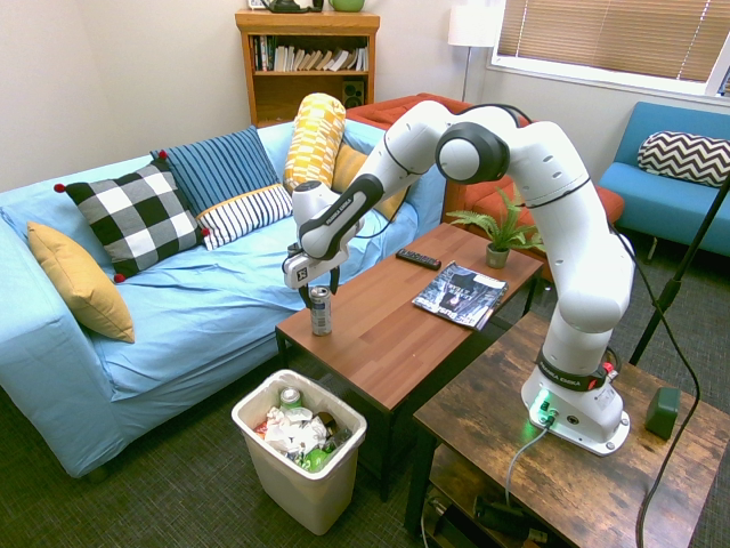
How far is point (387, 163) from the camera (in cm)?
87.7
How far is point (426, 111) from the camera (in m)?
0.812
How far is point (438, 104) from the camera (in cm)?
82.0
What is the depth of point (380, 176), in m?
0.886
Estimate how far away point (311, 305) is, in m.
1.239
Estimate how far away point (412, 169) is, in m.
0.878
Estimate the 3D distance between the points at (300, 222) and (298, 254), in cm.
8.8
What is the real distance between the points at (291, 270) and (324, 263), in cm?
10.5
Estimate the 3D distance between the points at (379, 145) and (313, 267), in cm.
40.0
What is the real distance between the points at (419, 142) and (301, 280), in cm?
49.4
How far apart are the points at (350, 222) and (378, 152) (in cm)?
14.9
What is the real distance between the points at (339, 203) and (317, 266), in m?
0.293
